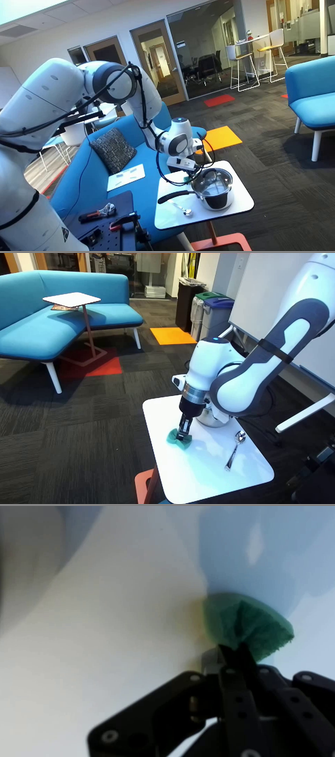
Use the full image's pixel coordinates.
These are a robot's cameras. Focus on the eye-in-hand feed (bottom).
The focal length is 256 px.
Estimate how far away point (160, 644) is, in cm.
17.4
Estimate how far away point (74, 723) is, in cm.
18.9
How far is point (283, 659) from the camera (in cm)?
19.6
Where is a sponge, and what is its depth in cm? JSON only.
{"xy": [263, 628], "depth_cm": 15.9}
